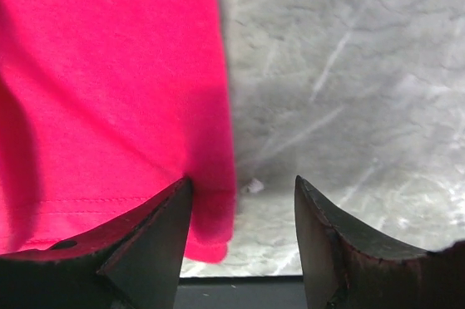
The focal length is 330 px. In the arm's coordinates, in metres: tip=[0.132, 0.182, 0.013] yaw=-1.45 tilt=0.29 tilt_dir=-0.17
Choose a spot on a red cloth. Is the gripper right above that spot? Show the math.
Red cloth: at (106, 102)
Going straight down, the gripper lands at: (241, 178)
Error right in the image ~ -0.051 m
Error up in the image ~ 0.042 m
Image right, in the arm's axes = (cos(yaw), sin(yaw)) = (cos(-1.45), sin(-1.45)) = (0.121, -0.993)
Image up, in the arm's axes = (-sin(yaw), cos(yaw)) = (0.993, 0.121)
Move = error right * image right + error up * image up = -0.051 * (0.121, -0.993) + 0.042 * (0.993, 0.121) = (0.036, 0.056) m
New position = tip + move = (0.132, 0.182) + (0.036, 0.056) = (0.168, 0.238) m
Length of the move = sqrt(0.036**2 + 0.056**2) = 0.067 m
Lined up (within 0.02 m)? 0.067 >= 0.02, so no
